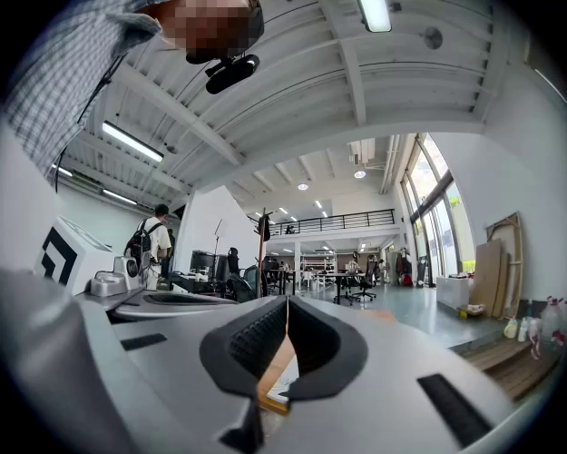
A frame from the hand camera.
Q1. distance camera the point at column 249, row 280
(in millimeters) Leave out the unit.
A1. 1186

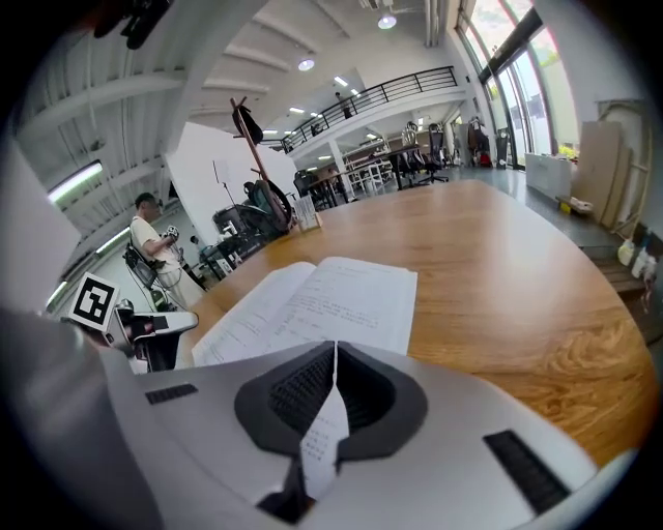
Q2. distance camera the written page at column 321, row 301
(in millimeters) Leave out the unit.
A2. 227

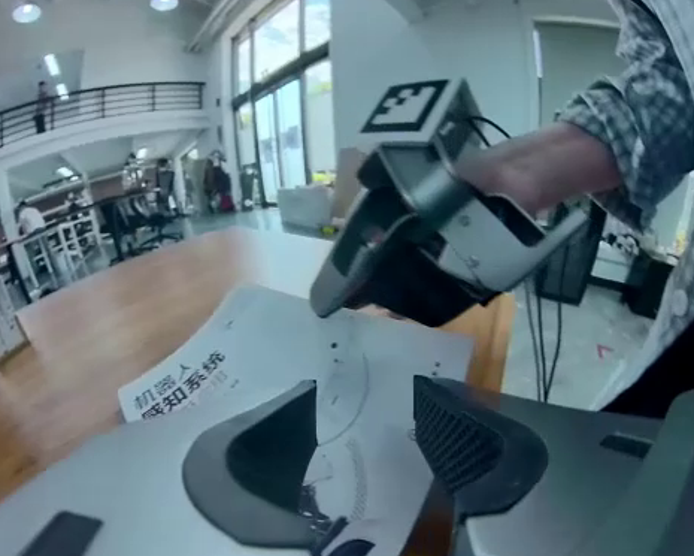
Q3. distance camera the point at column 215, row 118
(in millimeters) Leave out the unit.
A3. 3791

